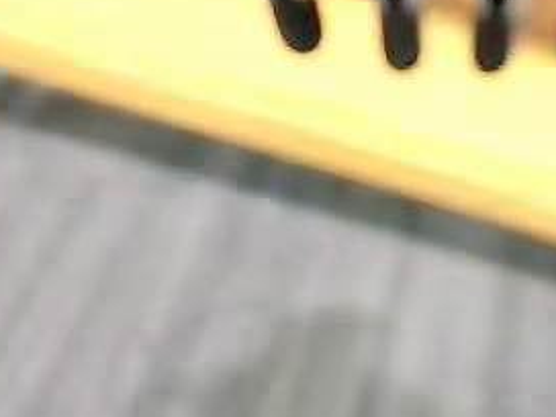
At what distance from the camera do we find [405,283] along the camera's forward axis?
570mm

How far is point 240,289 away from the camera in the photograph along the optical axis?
0.569 meters

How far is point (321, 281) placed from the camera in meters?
0.572

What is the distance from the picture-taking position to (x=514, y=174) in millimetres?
415

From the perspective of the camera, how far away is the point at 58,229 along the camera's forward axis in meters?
0.597

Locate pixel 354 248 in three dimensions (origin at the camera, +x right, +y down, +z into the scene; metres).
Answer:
(0.074, 0.037, 0.586)

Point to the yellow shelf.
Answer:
[260,66]

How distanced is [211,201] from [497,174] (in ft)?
0.944

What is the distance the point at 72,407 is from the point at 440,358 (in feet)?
0.969

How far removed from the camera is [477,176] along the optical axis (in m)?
0.423

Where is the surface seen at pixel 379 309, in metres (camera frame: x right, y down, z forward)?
(0.093, 0.092, 0.559)

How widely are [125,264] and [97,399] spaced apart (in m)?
0.112

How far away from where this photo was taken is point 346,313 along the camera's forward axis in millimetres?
558

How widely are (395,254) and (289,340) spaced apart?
0.126m

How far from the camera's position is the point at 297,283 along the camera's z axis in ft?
1.875
